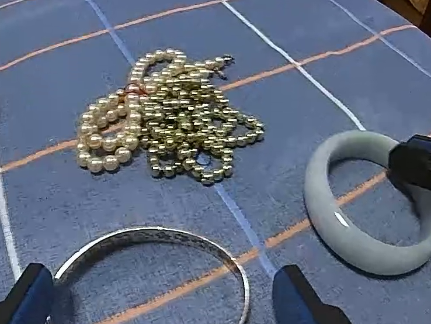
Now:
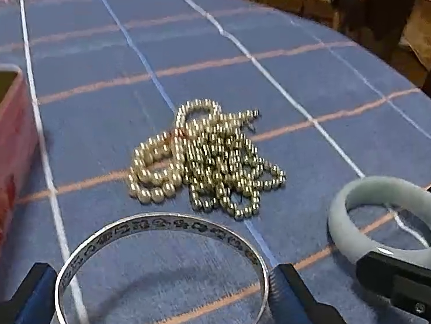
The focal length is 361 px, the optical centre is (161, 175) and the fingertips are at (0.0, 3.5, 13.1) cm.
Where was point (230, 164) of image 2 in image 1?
[196, 120]
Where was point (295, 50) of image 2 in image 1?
out of view
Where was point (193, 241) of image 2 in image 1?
[153, 217]
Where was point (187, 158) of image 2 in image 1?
[144, 117]
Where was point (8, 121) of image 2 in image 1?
out of view
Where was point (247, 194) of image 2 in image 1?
[217, 153]
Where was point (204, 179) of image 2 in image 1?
[165, 139]
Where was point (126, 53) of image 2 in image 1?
[83, 10]
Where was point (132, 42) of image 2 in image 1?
out of view
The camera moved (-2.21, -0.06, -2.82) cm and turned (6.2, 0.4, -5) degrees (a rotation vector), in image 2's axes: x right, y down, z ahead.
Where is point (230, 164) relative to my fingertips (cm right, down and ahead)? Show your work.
Match in image 1: (196, 120)
Lens distortion: small
Without the rotation = (196, 120) rotated by (-6.2, -0.4, 5) degrees = (196, 163)
Disparity in x = 196 − 230 = -34 px
Pixels from centre = 196 − 161 = 35 px
Depth = (focal length × move right − pixels from centre × move ahead) ÷ disparity = (361 × (-2.21) − 35 × (-2.82)) ÷ (-34) = (-797.81 − (-98.7)) ÷ (-34) = -699.11 ÷ (-34) = 20.6 cm
Right of the camera = (x − centre x) × depth ÷ focal length = (230 − 161) × 20.6 ÷ 361 = 3.9 cm
Down from the camera = (y − centre y) × depth ÷ focal length = (164 − 175) × 20.6 ÷ 361 = -0.6 cm
Offset = (right, down, depth) − fingertips = (3.9, -0.6, 20.6) − (0.0, 3.5, 13.1) = (3.9, -4.1, 7.5) cm
Between the fingers? no
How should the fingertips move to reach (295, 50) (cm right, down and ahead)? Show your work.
Match in image 1: out of view, so can't triangulate
Depth by eye ≈ 30.9 cm
Right of the camera ≈ 12.6 cm
Down from the camera ≈ -11.7 cm
Offset = (right, down, depth) − fingertips = (12.6, -11.7, 30.9) − (0.0, 3.5, 13.1) = (12.6, -15.2, 17.8) cm
Between the fingers? no
